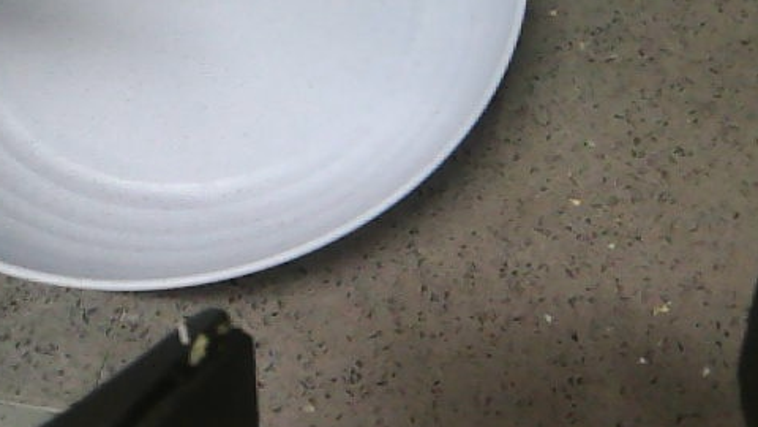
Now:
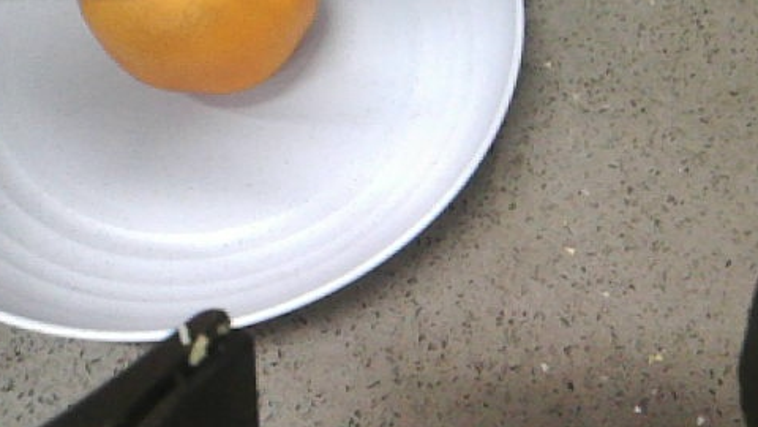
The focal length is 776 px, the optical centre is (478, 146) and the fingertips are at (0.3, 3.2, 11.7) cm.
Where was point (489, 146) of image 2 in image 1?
[491, 97]
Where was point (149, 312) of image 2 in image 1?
[146, 262]
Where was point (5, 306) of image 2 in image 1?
out of view
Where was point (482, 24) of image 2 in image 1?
out of view
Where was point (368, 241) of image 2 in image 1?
[368, 191]
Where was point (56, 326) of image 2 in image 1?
[51, 276]
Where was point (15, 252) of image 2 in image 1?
[6, 201]
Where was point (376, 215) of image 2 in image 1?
[377, 165]
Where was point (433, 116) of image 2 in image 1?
[434, 64]
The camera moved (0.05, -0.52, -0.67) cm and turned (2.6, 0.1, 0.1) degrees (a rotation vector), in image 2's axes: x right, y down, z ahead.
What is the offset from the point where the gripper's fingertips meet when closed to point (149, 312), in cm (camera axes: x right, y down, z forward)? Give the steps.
Same point in image 1: (146, 262)
Lens distortion: small
Without the rotation = (146, 262) rotated by (-2.6, -0.1, -0.1) degrees = (142, 299)
Shift in y = 299 - 312 = -13 px
Pixels from centre = 299 - 146 = 153 px
Depth = (focal length · move down - pixels from centre · move ahead) / shift = (776 · (-0.52) - 153 · (-0.67)) / (-13) = (-403.52 - (-102.51)) / (-13) = -301.01 / (-13) = 23.2 cm
Right of the camera = (x - centre x) · depth / focal length = (149 - 478) · 23.2 / 776 = -9.8 cm
Down from the camera = (y - centre y) · depth / focal length = (312 - 146) · 23.2 / 776 = 5.0 cm
From the fingertips = (right, down, depth) - fingertips = (-9.8, 5.0, 23.2) - (0.3, 3.2, 11.7) = (-10.1, 1.8, 11.5) cm
Between the fingers? no
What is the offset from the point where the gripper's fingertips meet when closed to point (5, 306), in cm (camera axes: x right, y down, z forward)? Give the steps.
Same point in image 1: out of view, so can't triangulate
Depth by eye ≈ 21.8 cm
Right of the camera ≈ -13.1 cm
Down from the camera ≈ 4.4 cm
From the fingertips = (right, down, depth) - fingertips = (-13.1, 4.4, 21.8) - (0.3, 3.2, 11.7) = (-13.4, 1.2, 10.1) cm
Between the fingers? no
